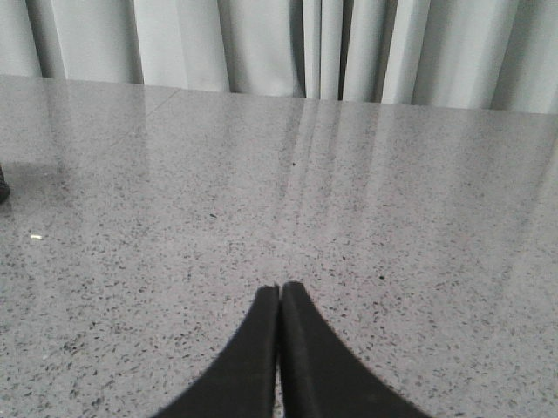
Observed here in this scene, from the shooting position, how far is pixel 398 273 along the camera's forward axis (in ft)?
0.87

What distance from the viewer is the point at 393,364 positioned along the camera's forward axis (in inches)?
7.94

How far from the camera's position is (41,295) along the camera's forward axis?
231 mm

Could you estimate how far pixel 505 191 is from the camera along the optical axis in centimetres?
37.8

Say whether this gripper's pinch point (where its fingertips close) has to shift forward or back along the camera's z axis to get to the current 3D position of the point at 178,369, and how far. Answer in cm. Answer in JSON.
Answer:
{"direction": "forward", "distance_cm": 7.6}

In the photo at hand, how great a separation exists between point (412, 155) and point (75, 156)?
0.33 metres

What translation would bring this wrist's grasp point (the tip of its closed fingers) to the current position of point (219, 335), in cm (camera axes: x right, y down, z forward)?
(-3.2, 3.5, 9.5)

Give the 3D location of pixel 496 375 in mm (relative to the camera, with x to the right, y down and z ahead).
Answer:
(99, 81, 199)

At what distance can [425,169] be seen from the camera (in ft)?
1.36

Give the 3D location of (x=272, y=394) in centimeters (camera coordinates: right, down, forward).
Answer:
(-0.2, 3.1, 6.8)

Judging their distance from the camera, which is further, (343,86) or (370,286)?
(343,86)

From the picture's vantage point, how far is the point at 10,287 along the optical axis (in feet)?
0.77

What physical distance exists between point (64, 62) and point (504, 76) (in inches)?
25.02

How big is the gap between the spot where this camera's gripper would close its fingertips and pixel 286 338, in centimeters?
2.9

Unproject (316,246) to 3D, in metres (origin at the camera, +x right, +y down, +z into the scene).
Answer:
(0.023, 0.031, 0.286)

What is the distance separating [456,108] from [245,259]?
47.6cm

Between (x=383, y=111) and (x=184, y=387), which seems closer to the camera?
(x=184, y=387)

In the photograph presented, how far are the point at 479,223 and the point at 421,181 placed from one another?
2.97 inches

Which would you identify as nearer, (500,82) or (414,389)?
(414,389)

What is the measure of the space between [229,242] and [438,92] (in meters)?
0.47

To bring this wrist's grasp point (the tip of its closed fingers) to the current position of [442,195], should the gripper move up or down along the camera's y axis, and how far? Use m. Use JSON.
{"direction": "up", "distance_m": 0.036}

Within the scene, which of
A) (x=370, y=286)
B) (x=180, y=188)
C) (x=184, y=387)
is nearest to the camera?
(x=184, y=387)

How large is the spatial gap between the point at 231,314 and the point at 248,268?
0.04 m

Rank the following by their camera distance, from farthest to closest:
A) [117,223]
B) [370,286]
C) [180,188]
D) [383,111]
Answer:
1. [383,111]
2. [180,188]
3. [117,223]
4. [370,286]

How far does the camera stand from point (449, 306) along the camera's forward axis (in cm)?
23.9

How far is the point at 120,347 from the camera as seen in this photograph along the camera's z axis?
20.3cm

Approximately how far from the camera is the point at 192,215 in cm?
31.3
